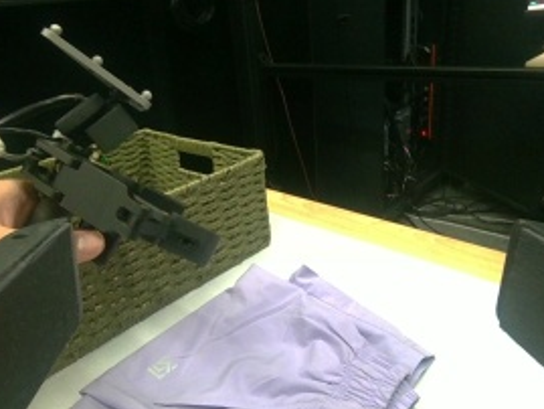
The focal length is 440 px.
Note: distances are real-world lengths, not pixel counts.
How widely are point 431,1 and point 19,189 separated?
2.146 metres

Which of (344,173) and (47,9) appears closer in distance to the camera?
(47,9)

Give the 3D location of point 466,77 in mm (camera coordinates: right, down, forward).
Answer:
(479, -314, 1127)

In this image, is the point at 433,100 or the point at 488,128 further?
the point at 433,100

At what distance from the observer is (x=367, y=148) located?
180.8 centimetres

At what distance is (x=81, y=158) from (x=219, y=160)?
1.032ft

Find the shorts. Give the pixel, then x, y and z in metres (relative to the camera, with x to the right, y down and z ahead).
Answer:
(255, 377), at (-0.013, 0.134, 0.341)

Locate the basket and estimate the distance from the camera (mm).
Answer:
(203,193), 461 mm

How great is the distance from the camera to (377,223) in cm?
63.3

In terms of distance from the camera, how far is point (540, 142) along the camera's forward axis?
168.0 cm

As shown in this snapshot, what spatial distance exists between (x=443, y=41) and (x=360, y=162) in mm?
749

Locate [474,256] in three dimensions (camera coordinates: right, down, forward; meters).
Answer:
(0.238, 0.061, 0.538)

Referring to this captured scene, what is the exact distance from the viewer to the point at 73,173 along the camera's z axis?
0.250m

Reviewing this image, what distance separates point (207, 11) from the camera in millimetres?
1270

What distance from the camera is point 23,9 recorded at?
948mm

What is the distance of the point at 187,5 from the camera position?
4.052ft

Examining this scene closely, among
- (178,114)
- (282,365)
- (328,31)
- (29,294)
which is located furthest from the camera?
(328,31)

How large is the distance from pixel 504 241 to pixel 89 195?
1.881 metres

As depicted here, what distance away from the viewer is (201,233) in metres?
0.277
